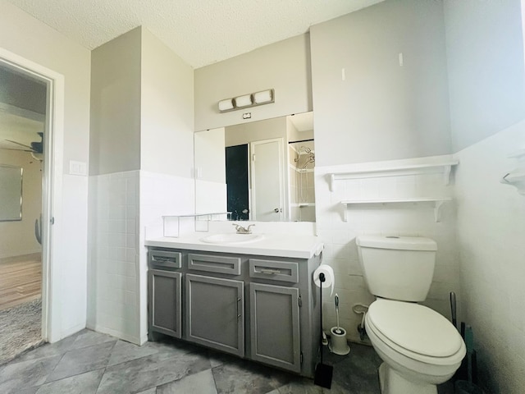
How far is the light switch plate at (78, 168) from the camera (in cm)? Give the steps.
Edge pixels: (68, 167), (87, 167)
Real size across the view ~ 16.6 cm
Size in pixels = 87 - 68 = 19 px
Focal length ~ 210 px
Distance = focal length * real size / size in pixels = 210 * 16.6 / 19 = 183.5 cm
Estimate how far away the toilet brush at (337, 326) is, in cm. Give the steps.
Edge pixels: (335, 293), (343, 334)
Real size across the view ~ 31.5 cm
Size in pixels = sqrt((343 - 335)**2 + (334 - 293)**2) = 42 px
Distance = focal length * real size / size in pixels = 210 * 31.5 / 42 = 157.5 cm
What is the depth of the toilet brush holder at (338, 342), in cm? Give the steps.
Edge pixels: (339, 326), (339, 355)
Real size across the view ~ 20.4 cm
Size in pixels = 355 - 326 = 29 px
Distance = focal length * real size / size in pixels = 210 * 20.4 / 29 = 147.7 cm
